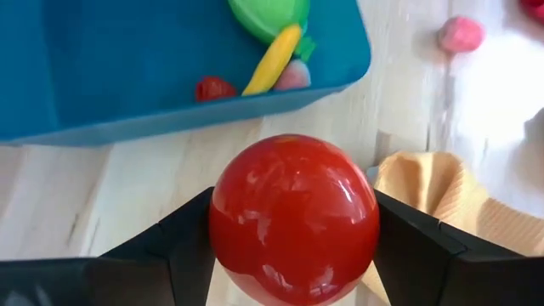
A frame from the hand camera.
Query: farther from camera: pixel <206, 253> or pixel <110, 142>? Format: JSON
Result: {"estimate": "pixel <110, 142>"}
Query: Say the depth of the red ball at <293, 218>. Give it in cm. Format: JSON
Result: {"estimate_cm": 7.3}
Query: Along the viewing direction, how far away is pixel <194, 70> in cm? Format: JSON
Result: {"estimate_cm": 18.7}
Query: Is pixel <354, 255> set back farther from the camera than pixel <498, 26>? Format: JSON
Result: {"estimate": false}
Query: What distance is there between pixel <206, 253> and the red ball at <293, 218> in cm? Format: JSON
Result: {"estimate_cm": 3.1}
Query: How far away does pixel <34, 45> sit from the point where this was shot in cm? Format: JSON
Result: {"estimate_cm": 16.4}
